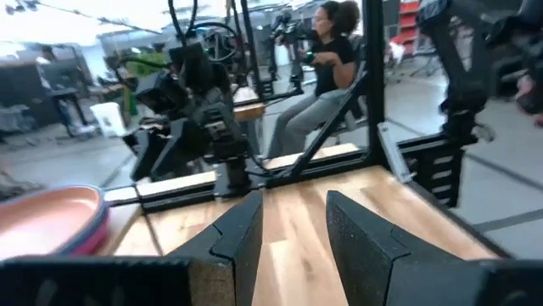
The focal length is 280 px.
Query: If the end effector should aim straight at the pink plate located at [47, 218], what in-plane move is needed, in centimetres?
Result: 30.8 cm to the left and 14.4 cm down
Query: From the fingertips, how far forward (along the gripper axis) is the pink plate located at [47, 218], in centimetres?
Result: 21.1 cm
